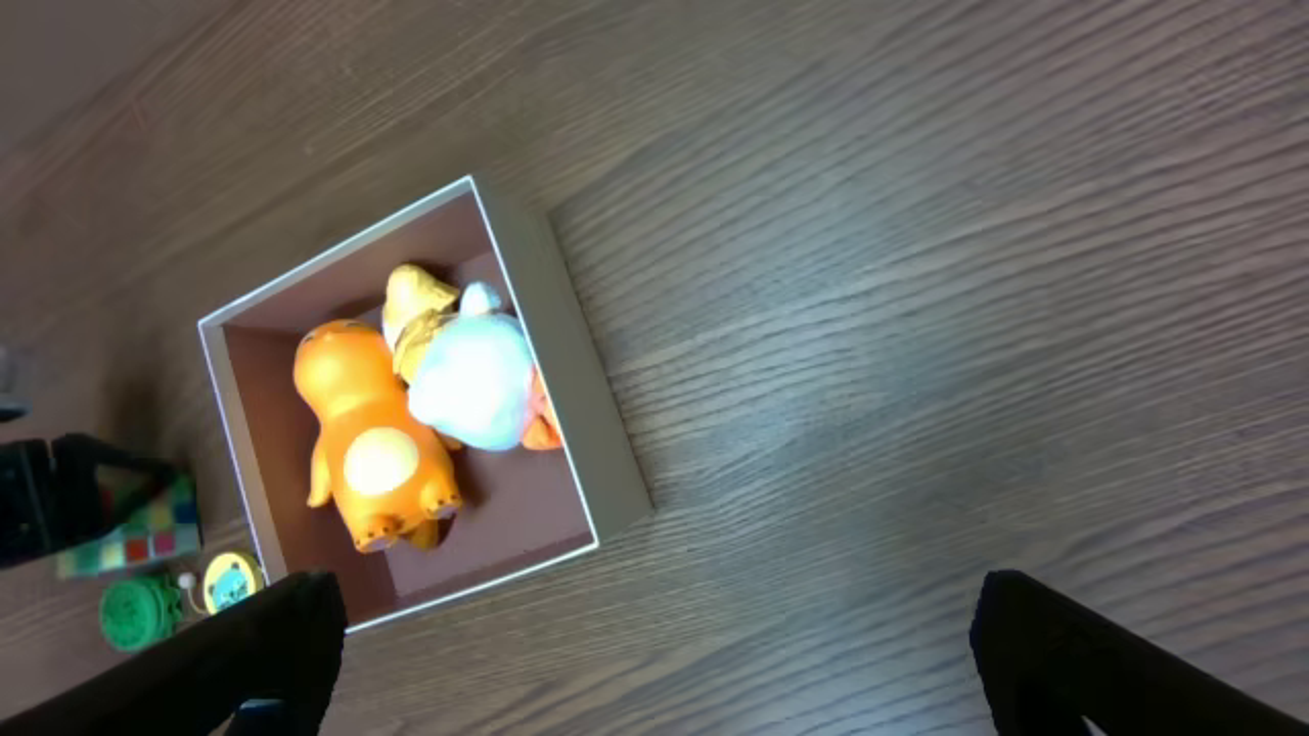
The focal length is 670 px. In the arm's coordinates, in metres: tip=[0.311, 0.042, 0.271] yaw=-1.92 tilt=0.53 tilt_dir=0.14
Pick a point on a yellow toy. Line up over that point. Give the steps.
Yellow toy: at (379, 471)
Going straight down, the gripper lands at: (786, 446)
Error right in the picture ≈ -0.218 m
Error up in the picture ≈ -0.015 m
Picture right, in the arm's axes = (cos(yaw), sin(yaw)) = (cos(-1.92), sin(-1.92)) = (-0.342, -0.940)
Picture up, in the arm's axes = (-sin(yaw), cos(yaw)) = (0.940, -0.342)
Move = error right × picture right + error up × picture up = -0.218 × (-0.342, -0.940) + (-0.015) × (0.940, -0.342) = (0.060, 0.210) m
Target = tip + move = (0.311, 0.042) + (0.060, 0.210) = (0.371, 0.252) m
Length of the move = √(0.060² + 0.210²) = 0.218 m
Lined up before moving (within 0.02 m)? 0.218 ≥ 0.02, so no
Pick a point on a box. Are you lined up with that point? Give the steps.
Box: at (553, 501)
Going straight down, the gripper lands at: (786, 446)
Error right in the picture ≈ -0.140 m
Error up in the picture ≈ -0.038 m
Picture right, in the arm's axes = (cos(yaw), sin(yaw)) = (cos(-1.92), sin(-1.92)) = (-0.342, -0.940)
Picture up, in the arm's axes = (-sin(yaw), cos(yaw)) = (0.940, -0.342)
Move = error right × picture right + error up × picture up = -0.140 × (-0.342, -0.940) + (-0.038) × (0.940, -0.342) = (0.012, 0.145) m
Target = tip + move = (0.311, 0.042) + (0.012, 0.145) = (0.323, 0.187) m
Length of the move = √(0.012² + 0.145²) = 0.145 m
Lined up (within 0.02 m)? 0.145 ≥ 0.02, so no
